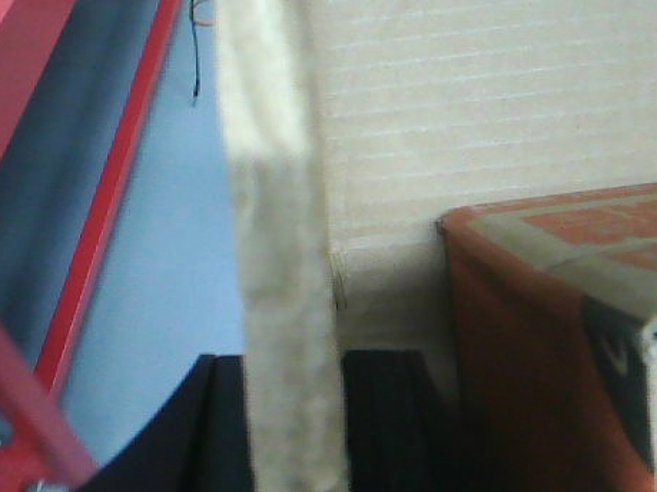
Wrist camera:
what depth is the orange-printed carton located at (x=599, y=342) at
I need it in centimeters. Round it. The depth of the orange-printed carton located at (x=599, y=342) is 10 cm.
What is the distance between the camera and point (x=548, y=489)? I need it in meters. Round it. Along the camera's viewing axis, point (x=548, y=489) is 0.16 m out.
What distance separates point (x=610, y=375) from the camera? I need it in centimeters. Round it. The distance from the camera to point (x=610, y=375) is 10 cm.
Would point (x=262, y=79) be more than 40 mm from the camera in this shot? yes
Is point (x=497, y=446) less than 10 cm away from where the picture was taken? no
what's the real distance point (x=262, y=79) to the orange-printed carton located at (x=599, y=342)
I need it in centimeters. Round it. The real-world distance between point (x=262, y=79) and the orange-printed carton located at (x=599, y=342) is approximately 6 cm.
